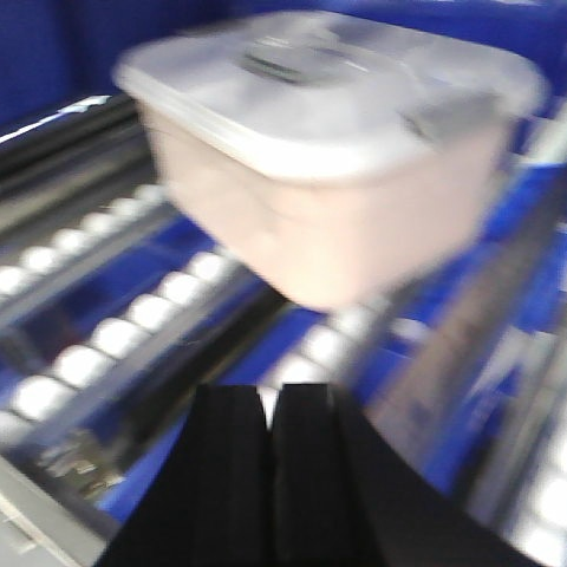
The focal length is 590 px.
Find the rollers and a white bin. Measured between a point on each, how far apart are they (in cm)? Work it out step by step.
Rollers: at (111, 343), depth: about 46.0 cm
White bin: at (328, 165), depth: about 33.1 cm
Difference across the image: about 19.4 cm
Depth difference = 46.0 - 33.1 = 12.9 cm
Total distance = sqrt(difference across the image^2 + depth difference^2) = sqrt(19.4^2 + 12.9^2) = 23.3 cm
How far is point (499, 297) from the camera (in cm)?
43.0
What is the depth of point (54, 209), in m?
0.63
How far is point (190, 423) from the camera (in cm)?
10.1
